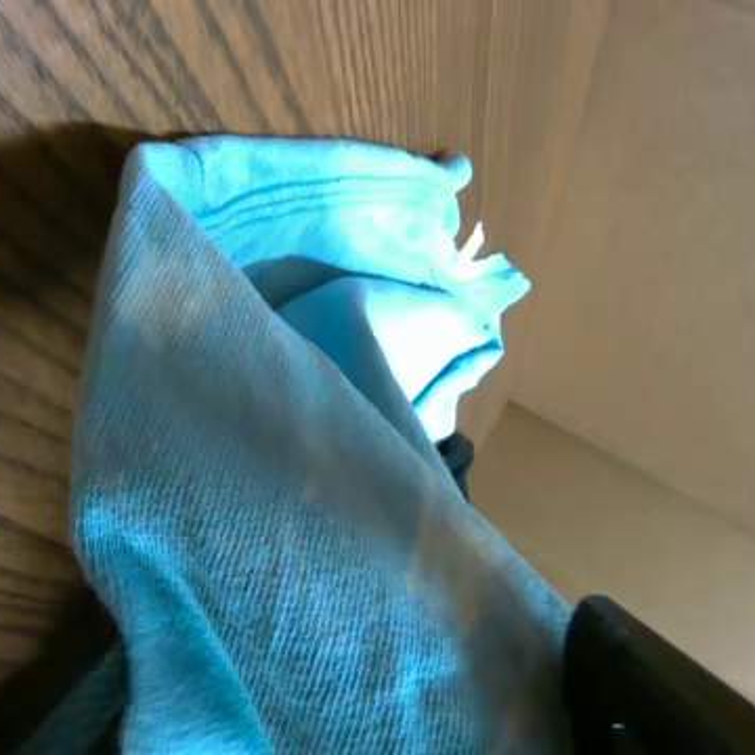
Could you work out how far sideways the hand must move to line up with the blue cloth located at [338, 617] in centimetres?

0.3 cm to the left

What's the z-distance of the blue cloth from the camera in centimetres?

~7.9 cm

